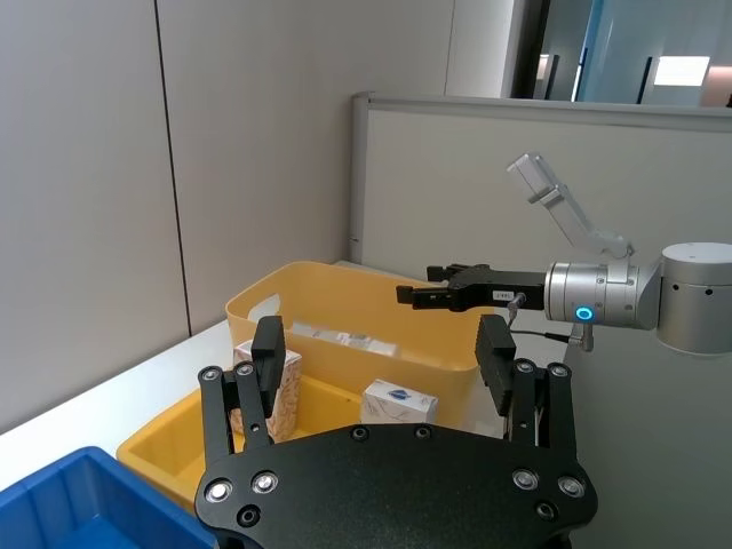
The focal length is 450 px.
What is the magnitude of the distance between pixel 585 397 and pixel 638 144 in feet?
1.427

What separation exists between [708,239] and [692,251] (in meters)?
0.384

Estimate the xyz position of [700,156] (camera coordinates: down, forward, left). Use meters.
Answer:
(-0.165, 0.620, -0.467)

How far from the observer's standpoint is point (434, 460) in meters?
0.116

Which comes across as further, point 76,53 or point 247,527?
point 76,53

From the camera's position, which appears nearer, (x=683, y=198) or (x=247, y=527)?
(x=247, y=527)

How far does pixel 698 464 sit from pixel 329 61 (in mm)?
914

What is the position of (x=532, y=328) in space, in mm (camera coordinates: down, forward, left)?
(89, 743, -277)

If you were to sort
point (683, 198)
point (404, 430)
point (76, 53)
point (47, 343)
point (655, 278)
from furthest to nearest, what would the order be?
point (683, 198)
point (47, 343)
point (76, 53)
point (655, 278)
point (404, 430)

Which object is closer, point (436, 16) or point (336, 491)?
point (336, 491)

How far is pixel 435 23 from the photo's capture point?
1.069 m

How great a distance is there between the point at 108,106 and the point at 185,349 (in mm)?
325

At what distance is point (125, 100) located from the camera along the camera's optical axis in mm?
485

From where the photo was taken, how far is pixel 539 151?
2.382 ft

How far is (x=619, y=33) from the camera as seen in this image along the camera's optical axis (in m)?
3.293

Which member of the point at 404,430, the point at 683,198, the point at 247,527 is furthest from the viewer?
the point at 683,198

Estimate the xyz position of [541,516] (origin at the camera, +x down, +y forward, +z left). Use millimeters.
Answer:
(56, 104, -41)

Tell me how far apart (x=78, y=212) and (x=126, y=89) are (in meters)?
0.142

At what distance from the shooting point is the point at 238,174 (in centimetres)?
66.2

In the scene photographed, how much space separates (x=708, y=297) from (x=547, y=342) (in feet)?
1.259

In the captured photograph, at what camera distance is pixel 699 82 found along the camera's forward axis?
3.195 metres

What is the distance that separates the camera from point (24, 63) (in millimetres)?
400

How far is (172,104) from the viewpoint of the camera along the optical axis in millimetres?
536
